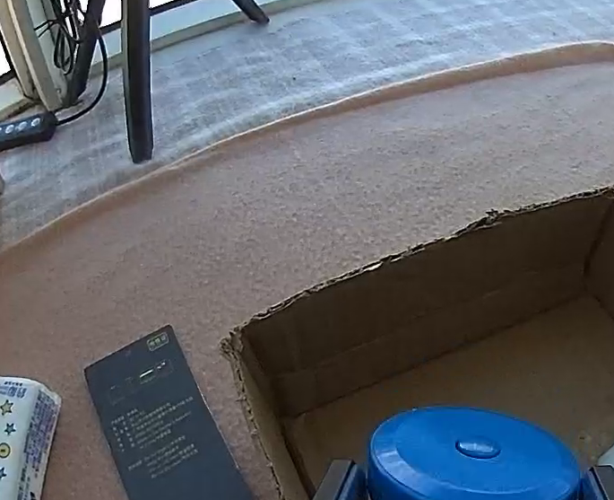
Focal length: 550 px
Query: how far between the spot at (447, 470) and the dark card at (168, 436)
Result: 15.4cm
Query: Under 5cm from the camera, the round blue disc-shaped case at (472, 468)? Return a boolean.
Result: False
Query: Which one is more in the foreground, the spot at (223, 441) or the spot at (447, 470)?
Result: The spot at (447, 470)
Query: What depth does the camera see the spot at (12, 394) at?
Result: 21.8cm
Query: what is distance of the dark card at (168, 436) to the camera
Result: 22.4cm
